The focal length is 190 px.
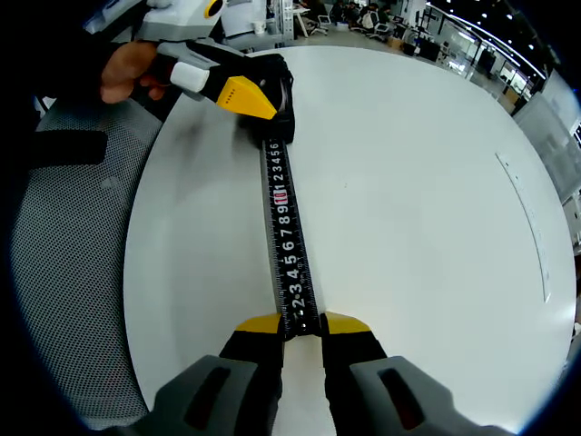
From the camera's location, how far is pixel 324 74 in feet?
0.854

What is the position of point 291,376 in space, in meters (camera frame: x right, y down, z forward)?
(-0.004, 0.109, 0.105)

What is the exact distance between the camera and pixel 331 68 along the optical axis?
0.275 m

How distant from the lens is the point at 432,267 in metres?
0.132

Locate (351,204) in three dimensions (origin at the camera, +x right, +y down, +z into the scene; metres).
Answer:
(0.045, -0.016, 0.157)

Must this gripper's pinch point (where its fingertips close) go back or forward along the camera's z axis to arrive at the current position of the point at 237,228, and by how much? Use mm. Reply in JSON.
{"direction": "forward", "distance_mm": 27}

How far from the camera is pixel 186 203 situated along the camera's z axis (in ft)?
0.540

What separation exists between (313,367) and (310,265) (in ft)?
0.252

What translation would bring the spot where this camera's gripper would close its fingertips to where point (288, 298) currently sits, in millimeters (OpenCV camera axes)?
(-10, -15, -11)

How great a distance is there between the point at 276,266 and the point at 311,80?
0.959 ft

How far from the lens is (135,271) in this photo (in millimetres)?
138

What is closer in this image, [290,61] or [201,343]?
[201,343]

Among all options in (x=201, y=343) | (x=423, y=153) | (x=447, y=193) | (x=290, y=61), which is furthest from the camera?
(x=290, y=61)

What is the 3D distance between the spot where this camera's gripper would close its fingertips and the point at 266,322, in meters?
0.041

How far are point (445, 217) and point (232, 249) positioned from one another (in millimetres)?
198

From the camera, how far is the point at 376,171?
0.560 ft

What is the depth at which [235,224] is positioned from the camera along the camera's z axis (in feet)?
0.503

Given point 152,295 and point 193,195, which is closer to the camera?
point 152,295

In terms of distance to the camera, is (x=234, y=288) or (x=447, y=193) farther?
(x=447, y=193)

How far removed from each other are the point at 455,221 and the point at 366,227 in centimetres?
10.4

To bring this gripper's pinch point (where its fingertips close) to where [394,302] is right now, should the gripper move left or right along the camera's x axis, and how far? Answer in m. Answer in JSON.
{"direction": "right", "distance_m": 0.069}

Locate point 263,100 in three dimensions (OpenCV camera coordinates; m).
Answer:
(-0.028, -0.100, 0.132)

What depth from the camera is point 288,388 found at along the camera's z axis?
3.99 inches

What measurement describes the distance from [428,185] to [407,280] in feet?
0.335

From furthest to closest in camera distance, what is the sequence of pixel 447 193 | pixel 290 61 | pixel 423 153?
pixel 290 61 > pixel 423 153 > pixel 447 193

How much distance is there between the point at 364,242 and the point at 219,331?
13.1 centimetres

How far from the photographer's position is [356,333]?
7.8cm
